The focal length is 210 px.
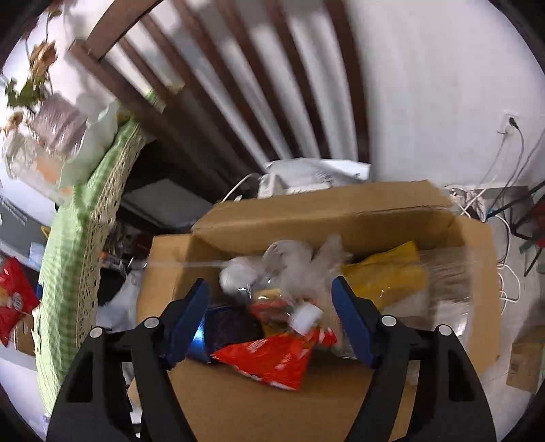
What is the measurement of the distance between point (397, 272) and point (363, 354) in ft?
0.577

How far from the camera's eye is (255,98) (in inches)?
10.89

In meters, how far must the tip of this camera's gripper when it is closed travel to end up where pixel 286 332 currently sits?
0.092

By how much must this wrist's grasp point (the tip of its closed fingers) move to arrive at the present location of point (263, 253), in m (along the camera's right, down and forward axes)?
(-0.011, 0.001, 0.146)

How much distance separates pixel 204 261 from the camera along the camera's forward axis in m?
0.268

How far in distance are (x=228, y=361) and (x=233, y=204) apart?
196 mm

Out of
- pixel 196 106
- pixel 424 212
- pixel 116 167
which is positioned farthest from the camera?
pixel 196 106

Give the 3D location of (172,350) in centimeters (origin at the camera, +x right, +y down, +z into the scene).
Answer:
(-3.7, 4.6, 6.1)

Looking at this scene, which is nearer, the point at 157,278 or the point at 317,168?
the point at 157,278

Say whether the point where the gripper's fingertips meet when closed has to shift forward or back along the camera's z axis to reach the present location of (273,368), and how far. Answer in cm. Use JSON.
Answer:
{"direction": "forward", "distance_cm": 2.4}

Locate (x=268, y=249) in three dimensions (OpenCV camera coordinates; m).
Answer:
(-0.003, 0.028, 0.247)

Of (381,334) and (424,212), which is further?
(424,212)

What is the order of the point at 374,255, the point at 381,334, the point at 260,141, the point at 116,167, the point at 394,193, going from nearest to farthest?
the point at 381,334, the point at 394,193, the point at 374,255, the point at 116,167, the point at 260,141

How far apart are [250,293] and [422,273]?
0.202 metres

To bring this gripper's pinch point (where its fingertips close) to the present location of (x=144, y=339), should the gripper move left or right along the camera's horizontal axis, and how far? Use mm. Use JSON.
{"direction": "left", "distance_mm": 48}

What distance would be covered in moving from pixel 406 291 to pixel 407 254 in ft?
0.151

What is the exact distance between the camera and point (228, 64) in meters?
0.225

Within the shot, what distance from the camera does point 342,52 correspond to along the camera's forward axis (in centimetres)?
17.6

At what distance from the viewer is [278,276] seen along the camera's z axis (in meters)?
0.224

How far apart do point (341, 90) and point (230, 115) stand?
0.600 ft

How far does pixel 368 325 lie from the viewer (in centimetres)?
7.0

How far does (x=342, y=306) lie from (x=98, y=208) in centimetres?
31.8

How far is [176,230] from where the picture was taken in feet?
3.747

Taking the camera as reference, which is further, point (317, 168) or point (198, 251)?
point (317, 168)

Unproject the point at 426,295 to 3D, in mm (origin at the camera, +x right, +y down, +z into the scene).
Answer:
(188, 85, 191)

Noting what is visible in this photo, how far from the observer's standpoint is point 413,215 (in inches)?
6.35

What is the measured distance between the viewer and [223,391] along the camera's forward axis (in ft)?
0.455
